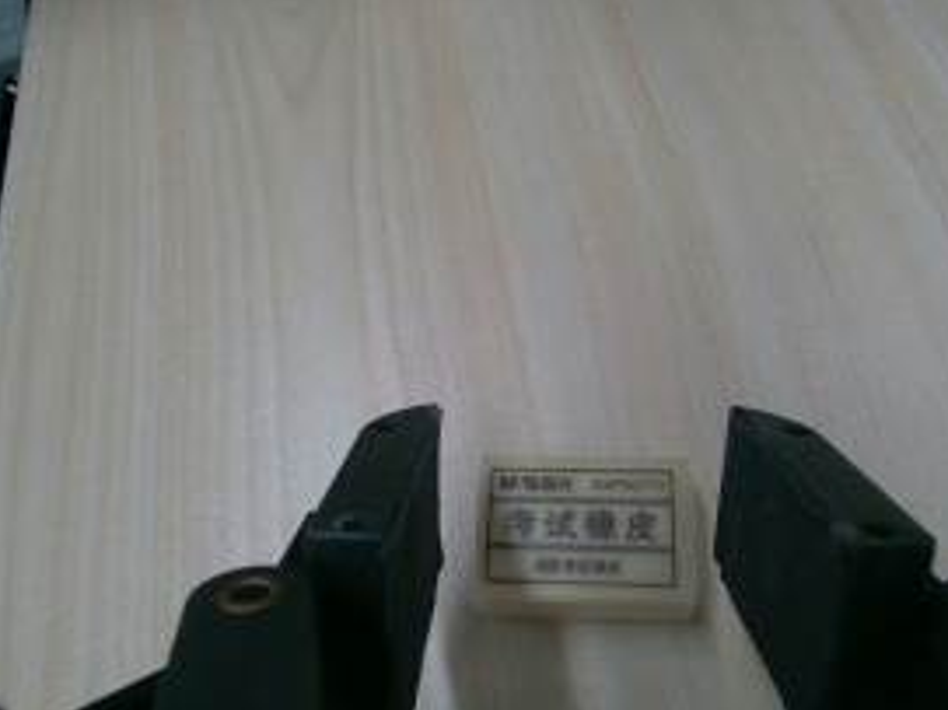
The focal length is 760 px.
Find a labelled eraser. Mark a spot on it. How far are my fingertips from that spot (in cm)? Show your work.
Where the fingertips would meet: pixel (566, 453), depth ~ 11.2 cm
Labelled eraser: pixel (585, 547), depth ~ 11.0 cm
Forward = object depth - fingertip depth = 11.0 - 11.2 = -0.2 cm
Right of the fingertips ~ 0.3 cm
Down from the fingertips ~ 1.3 cm
Distance = sqrt(forward**2 + right**2 + down**2) = sqrt((-0.2)**2 + 0.3**2 + 1.3**2) = 1.3 cm
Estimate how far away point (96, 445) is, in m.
0.139
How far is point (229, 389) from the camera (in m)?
0.142
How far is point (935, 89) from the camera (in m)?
0.156
